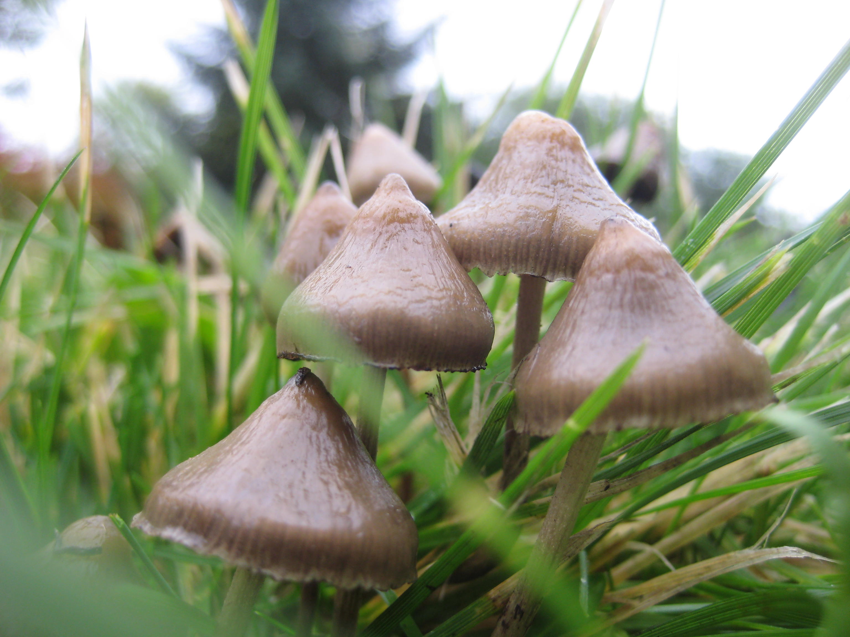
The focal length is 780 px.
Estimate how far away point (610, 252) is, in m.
0.075
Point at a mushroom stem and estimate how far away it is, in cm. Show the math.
Pixel: (519, 352)
Opposite edges: (504, 488), (531, 276)
Apparent size = sqrt((531 - 504)^2 + (488 - 276)^2) = 214 px
Physical size ≈ 2.7 cm
Depth = focal length * physical size / apparent size = 780 * 2.7 / 214 = 9.8 cm
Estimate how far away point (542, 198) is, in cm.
8.6
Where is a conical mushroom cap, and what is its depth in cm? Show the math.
Pixel: (291, 498)
Opposite edges: (168, 472), (413, 523)
Apparent size = sqrt((413 - 168)^2 + (523 - 472)^2) = 250 px
Physical size ≈ 2.4 cm
Depth = focal length * physical size / apparent size = 780 * 2.4 / 250 = 7.5 cm
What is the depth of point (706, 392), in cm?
6.8
